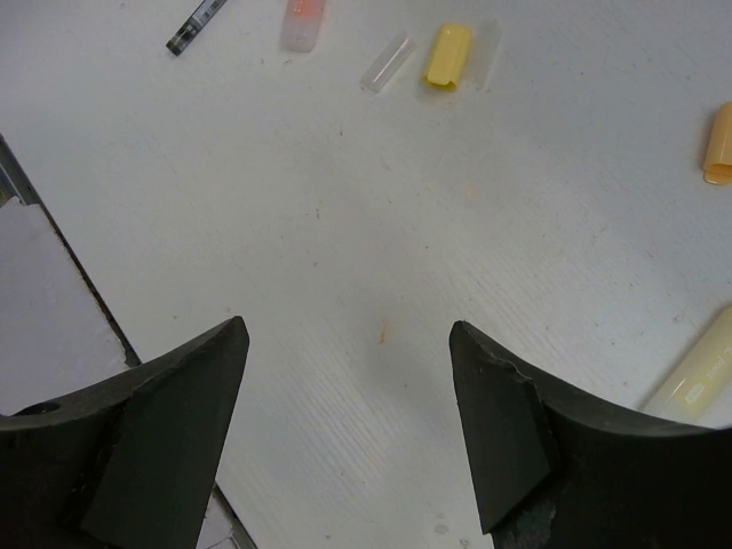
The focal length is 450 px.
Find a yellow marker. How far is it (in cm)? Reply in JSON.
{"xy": [451, 48], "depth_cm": 28.0}
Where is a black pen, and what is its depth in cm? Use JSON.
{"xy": [195, 22], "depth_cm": 31.7}
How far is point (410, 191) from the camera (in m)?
0.289
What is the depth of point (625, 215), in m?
0.269
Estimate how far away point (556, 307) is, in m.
0.268
